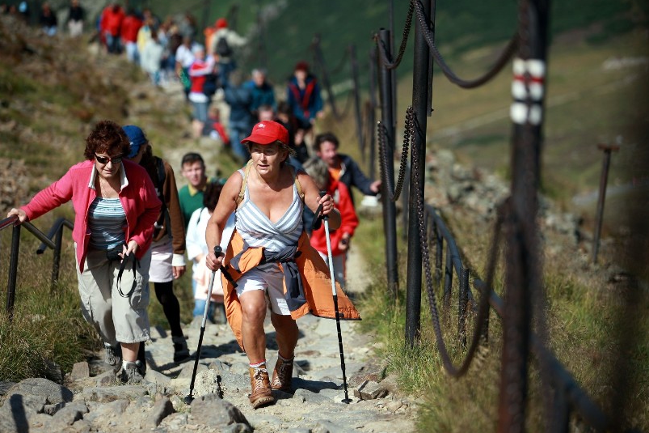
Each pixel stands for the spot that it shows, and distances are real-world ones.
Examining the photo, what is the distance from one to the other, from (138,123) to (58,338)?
22.3 meters

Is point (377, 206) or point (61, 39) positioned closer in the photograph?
point (377, 206)

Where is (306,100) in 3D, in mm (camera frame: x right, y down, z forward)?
(-266, -1732, 25978)

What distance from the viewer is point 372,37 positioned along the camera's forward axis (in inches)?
617

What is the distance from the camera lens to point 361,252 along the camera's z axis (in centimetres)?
2168

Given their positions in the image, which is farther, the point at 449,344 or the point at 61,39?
the point at 61,39

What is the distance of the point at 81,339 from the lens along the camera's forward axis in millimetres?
13066

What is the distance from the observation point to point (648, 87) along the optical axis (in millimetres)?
5038

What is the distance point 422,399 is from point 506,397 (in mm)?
3178

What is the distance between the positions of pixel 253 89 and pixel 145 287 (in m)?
13.5

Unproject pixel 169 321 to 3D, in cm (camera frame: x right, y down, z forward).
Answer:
(-121, 82, 1354)

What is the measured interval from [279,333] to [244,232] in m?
0.85

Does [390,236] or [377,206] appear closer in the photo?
[390,236]

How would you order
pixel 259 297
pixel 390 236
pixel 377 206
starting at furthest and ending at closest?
pixel 377 206
pixel 390 236
pixel 259 297

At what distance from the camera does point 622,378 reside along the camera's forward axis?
7312 millimetres

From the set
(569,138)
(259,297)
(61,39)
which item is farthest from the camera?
(569,138)

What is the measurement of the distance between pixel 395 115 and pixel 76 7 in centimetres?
3946

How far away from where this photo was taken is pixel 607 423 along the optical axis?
5.97 meters

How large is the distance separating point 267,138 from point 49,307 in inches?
115

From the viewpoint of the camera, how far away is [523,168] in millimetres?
6315

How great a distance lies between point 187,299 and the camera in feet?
56.2

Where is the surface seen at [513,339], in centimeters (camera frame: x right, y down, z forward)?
(72, 47, 663)

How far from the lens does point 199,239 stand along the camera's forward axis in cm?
1497
